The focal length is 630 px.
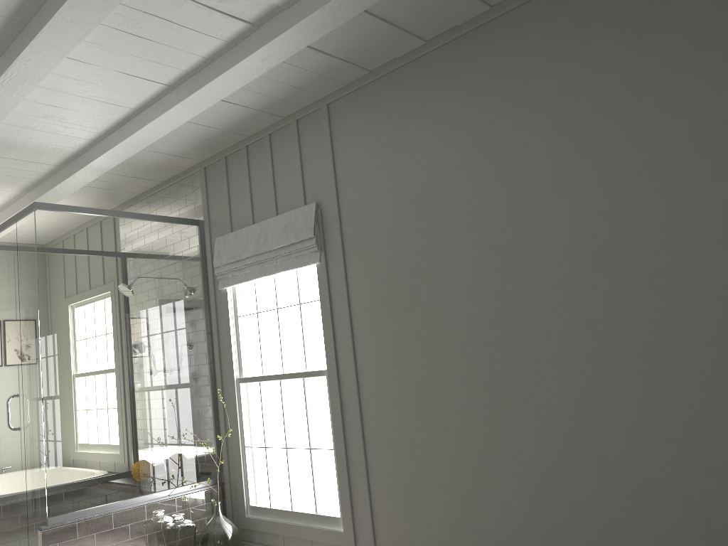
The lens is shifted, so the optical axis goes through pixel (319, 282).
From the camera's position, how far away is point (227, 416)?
4.39 meters

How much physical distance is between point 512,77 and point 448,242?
819mm

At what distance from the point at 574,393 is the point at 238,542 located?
95.2 inches

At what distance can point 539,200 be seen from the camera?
279 centimetres

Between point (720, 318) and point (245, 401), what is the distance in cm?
287

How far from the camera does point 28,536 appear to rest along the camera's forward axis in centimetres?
378

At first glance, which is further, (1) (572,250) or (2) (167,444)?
(2) (167,444)

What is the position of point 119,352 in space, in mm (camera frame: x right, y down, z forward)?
(-1297, 453, 4055)

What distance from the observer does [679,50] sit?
2403 mm

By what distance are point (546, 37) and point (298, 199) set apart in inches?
66.3

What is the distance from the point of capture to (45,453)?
11.9 feet

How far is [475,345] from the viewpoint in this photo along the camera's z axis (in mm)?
3001

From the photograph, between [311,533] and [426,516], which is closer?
[426,516]

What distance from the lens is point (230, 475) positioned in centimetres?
434

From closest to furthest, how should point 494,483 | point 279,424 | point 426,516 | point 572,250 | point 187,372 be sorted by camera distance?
point 572,250 → point 494,483 → point 426,516 → point 279,424 → point 187,372

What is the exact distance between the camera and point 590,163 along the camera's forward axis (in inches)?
104

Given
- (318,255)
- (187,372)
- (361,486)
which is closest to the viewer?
(361,486)

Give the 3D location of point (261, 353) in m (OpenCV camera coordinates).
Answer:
(-0.39, 0.47, 4.21)

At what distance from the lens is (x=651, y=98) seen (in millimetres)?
2469

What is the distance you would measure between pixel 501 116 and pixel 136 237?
254 cm

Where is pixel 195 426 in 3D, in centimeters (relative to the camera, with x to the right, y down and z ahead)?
(-86, 100, 436)

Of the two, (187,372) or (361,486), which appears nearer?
(361,486)

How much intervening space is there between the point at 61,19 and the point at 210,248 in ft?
7.18
